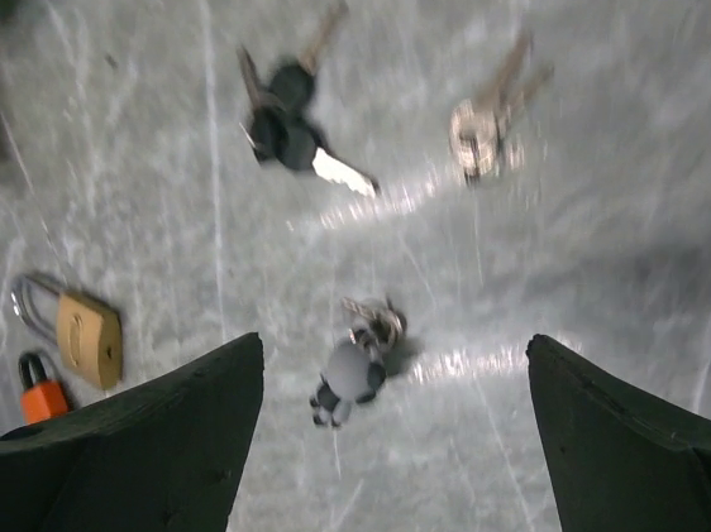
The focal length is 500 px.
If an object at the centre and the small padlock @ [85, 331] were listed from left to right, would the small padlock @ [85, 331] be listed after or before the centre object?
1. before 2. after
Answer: 1
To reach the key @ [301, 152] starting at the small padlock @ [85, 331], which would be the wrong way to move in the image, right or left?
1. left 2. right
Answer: 1
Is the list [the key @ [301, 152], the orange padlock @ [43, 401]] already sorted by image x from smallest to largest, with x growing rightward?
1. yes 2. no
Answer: 2
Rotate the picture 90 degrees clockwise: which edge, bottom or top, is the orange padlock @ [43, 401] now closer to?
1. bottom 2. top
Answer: 2
